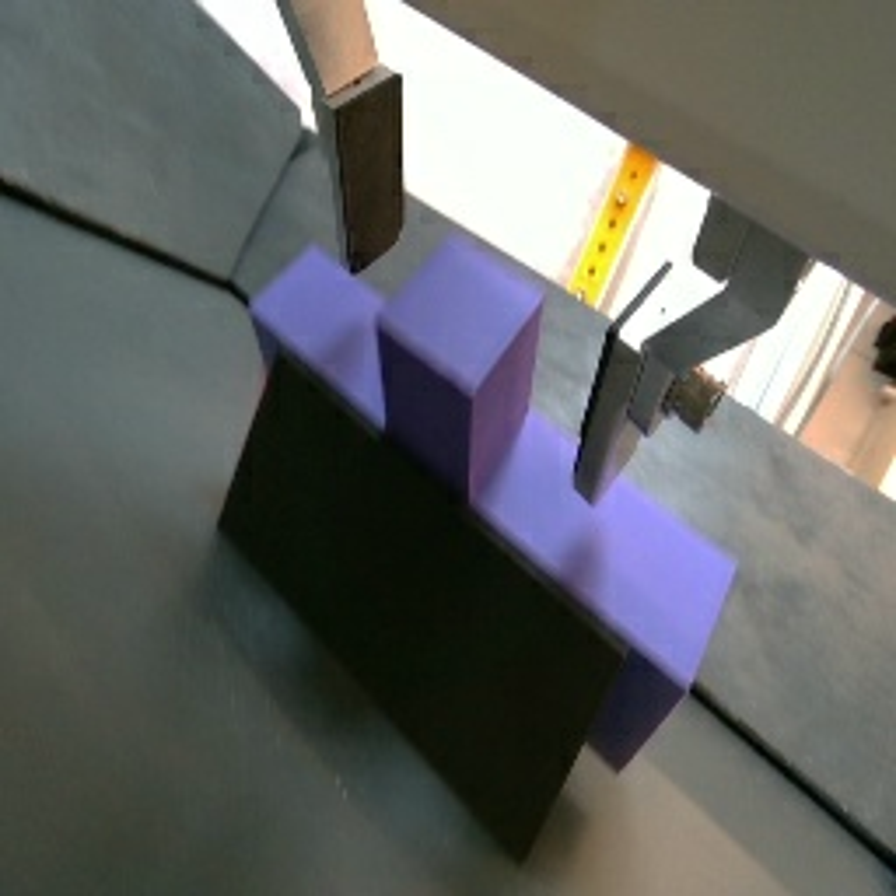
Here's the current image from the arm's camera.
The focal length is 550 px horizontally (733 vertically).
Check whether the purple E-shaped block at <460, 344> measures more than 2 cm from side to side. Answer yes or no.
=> Yes
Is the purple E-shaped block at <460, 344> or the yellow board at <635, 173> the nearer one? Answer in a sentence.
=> Weighing the purple E-shaped block at <460, 344> against the yellow board at <635, 173> for camera distance, the nearer is the purple E-shaped block.
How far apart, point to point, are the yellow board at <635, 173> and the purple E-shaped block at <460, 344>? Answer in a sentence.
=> A string stretched from the yellow board at <635, 173> to the purple E-shaped block at <460, 344> would measure 488 mm.
